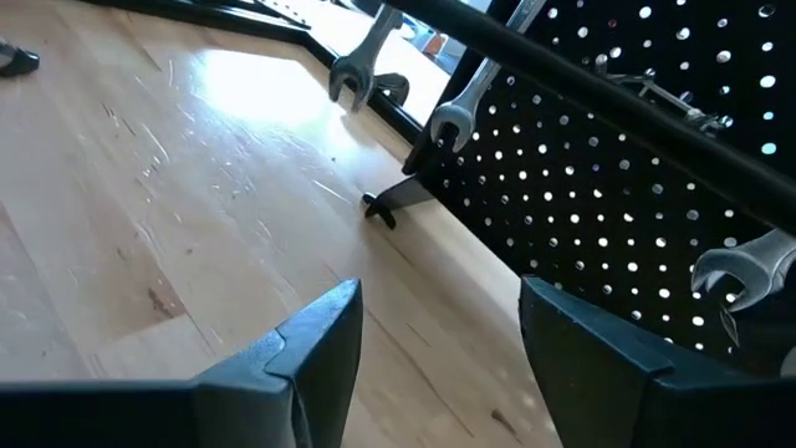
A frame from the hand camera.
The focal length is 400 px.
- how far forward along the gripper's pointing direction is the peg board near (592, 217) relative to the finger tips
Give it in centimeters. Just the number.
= 17.7
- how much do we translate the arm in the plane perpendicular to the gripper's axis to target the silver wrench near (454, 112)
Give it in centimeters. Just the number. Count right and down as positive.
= [1.8, -3.4]
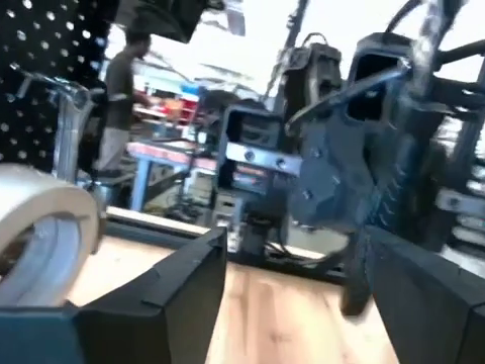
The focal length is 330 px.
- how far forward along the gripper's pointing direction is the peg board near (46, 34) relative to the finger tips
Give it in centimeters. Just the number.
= 21.3
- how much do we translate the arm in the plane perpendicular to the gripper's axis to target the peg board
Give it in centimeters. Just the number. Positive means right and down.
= [-20.6, -8.2]
